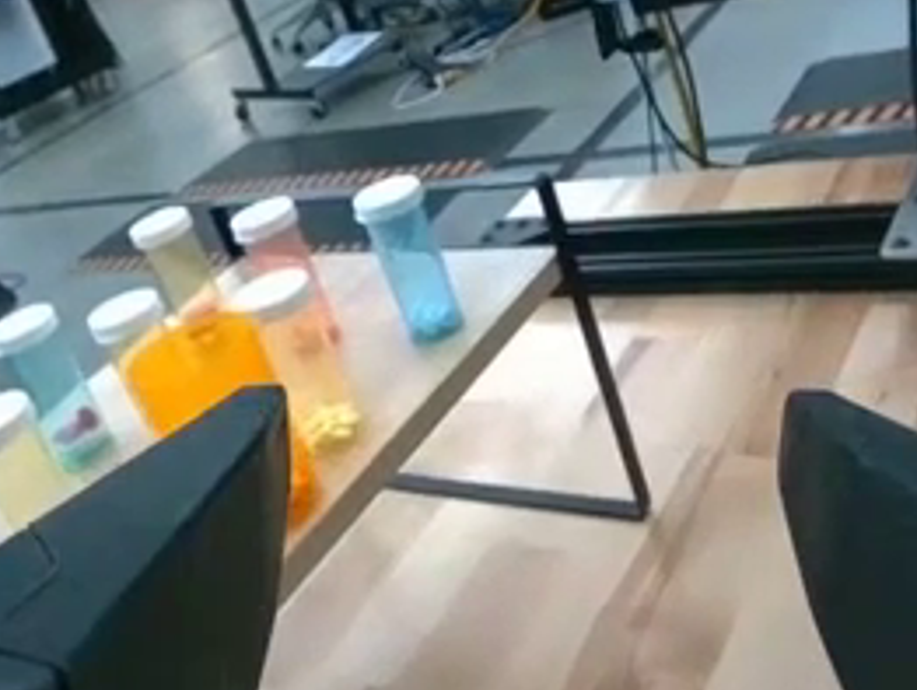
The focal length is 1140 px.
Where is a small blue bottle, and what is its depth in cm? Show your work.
Position in the image: (393, 204)
Endpoints: (382, 184), (432, 340)
Size in the image = √((432 − 382)² + (340 − 184)²) = 164 px
True size ≈ 6.5 cm
Distance from the camera = focal length × true size / size in the image = 1140 × 6.5 / 164 = 45.2 cm
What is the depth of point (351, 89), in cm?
449.8
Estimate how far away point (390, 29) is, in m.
4.574
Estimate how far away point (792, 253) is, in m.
0.670
